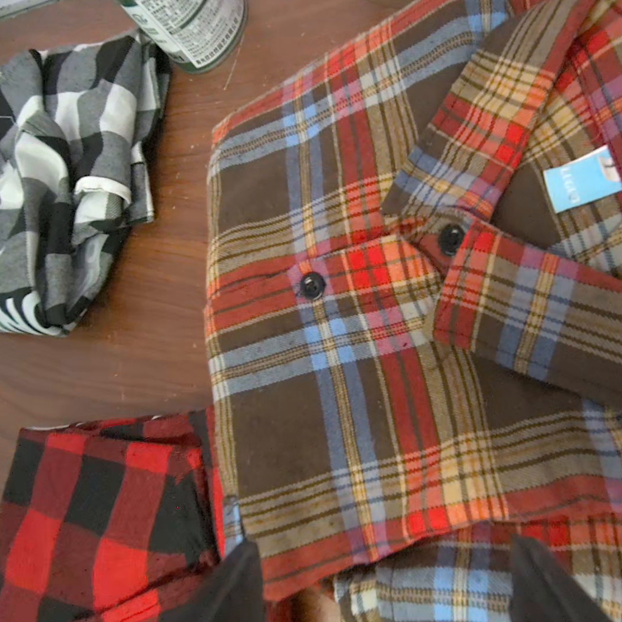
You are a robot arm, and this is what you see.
Along the direction of approach, how far does the brown-orange plaid shirt near (x=371, y=350) lie ahead of the tips? Give it in cm. Say it as you would aloud. -> Eleven centimetres.
